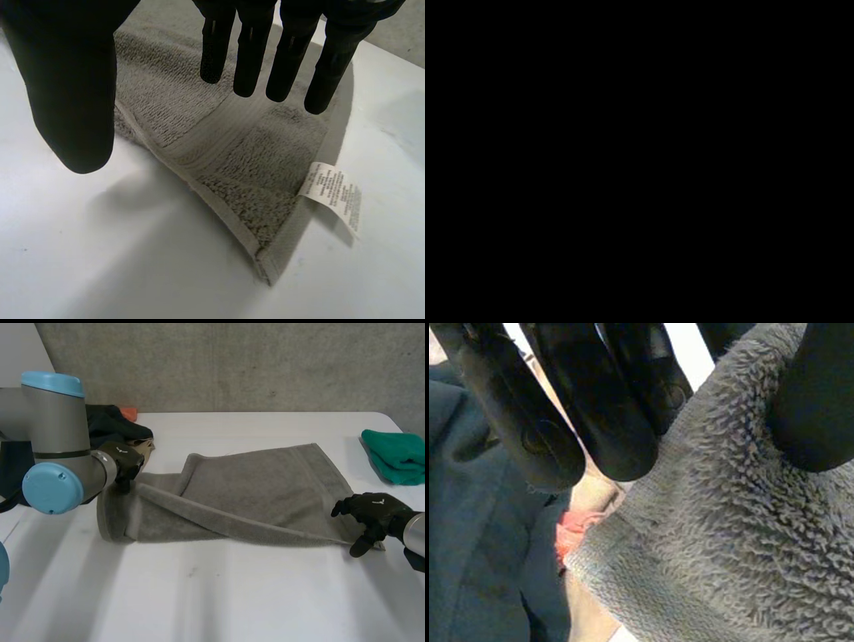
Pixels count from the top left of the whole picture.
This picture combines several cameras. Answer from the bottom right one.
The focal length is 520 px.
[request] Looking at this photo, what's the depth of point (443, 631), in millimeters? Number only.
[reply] 211
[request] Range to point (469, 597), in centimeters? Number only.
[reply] 21.9
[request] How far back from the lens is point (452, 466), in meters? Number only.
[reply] 0.240
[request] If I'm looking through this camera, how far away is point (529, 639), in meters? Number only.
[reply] 0.237
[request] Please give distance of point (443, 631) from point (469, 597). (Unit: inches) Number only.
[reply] 0.6
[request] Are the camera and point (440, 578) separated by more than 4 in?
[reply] Yep.
